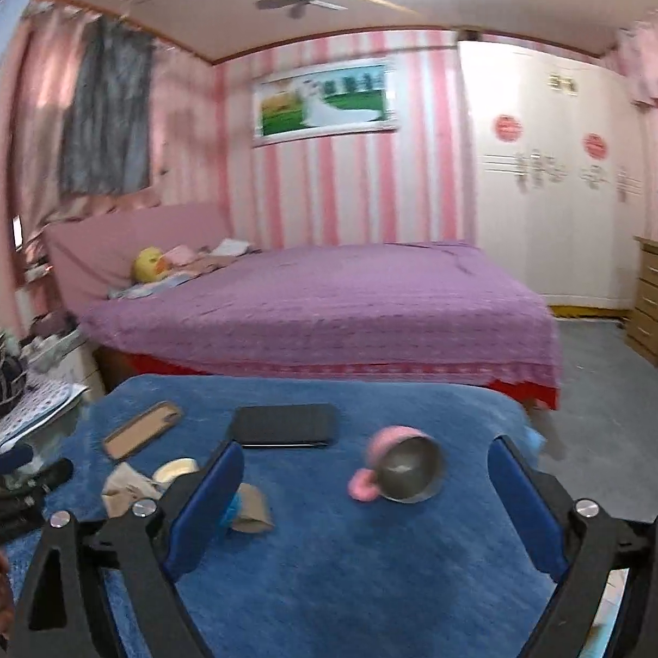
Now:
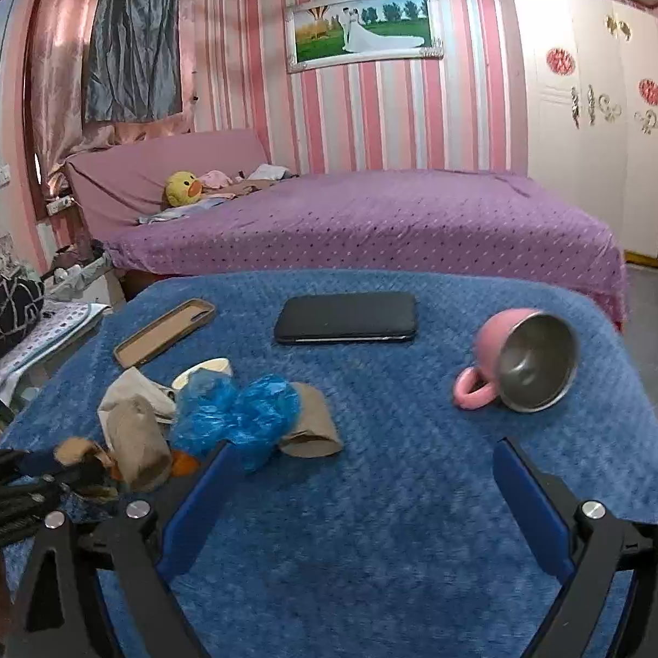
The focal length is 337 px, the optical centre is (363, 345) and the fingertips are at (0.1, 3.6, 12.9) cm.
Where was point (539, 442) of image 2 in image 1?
[411, 524]
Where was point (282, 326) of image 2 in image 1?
[233, 432]
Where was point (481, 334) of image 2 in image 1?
[374, 446]
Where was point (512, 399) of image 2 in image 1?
[390, 495]
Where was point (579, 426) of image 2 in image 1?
[445, 511]
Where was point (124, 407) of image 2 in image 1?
[124, 495]
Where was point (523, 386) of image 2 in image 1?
[401, 484]
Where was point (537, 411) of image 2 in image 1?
[412, 501]
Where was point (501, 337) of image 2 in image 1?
[384, 451]
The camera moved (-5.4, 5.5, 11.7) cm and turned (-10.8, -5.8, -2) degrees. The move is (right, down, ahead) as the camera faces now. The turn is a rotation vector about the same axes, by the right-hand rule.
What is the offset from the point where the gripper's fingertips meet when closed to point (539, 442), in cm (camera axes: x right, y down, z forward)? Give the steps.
In image 1: (411, 524)
Lens distortion: too large to triangulate
Estimated depth ≈ 21.6 cm
Right of the camera ≈ 12.9 cm
Down from the camera ≈ 7.2 cm
Offset = (right, down, depth) - fingertips = (12.9, 7.2, 21.6) - (0.1, 3.6, 12.9) = (12.8, 3.6, 8.7) cm
Between the fingers? no
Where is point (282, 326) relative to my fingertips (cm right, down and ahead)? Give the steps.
In image 1: (233, 432)
Lens distortion: too large to triangulate
Estimated depth ≈ 36.5 cm
Right of the camera ≈ -9.1 cm
Down from the camera ≈ -2.1 cm
Offset = (right, down, depth) - fingertips = (-9.1, -2.1, 36.5) - (0.1, 3.6, 12.9) = (-9.2, -5.7, 23.6) cm
Between the fingers? no
